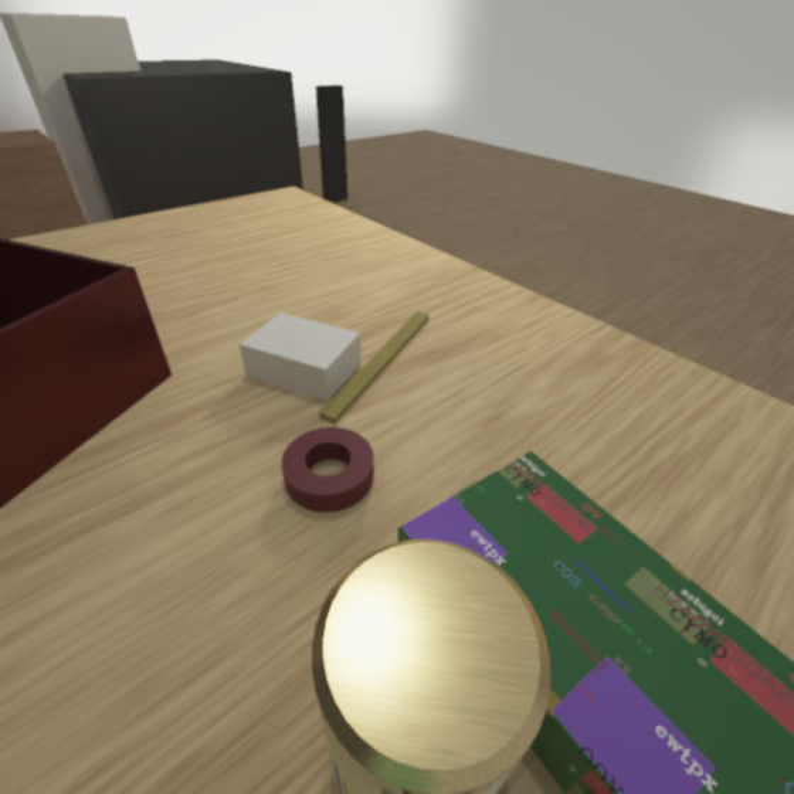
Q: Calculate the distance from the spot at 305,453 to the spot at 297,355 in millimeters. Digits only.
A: 102
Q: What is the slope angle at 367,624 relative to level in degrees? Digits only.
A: 0
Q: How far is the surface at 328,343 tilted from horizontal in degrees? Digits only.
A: 0
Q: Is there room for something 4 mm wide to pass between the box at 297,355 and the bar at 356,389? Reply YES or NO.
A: YES
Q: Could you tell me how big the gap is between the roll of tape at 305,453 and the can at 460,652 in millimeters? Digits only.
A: 99
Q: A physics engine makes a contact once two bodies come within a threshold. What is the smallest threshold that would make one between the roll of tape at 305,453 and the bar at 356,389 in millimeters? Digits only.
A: 23
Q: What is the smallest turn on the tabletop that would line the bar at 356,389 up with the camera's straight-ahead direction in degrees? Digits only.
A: 25
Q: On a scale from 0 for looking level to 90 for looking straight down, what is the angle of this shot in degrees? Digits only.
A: 39
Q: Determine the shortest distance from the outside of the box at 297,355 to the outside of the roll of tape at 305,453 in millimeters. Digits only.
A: 52
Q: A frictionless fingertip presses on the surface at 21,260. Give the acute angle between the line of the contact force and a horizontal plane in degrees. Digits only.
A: 0
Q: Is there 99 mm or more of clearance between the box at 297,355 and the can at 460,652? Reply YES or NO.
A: YES
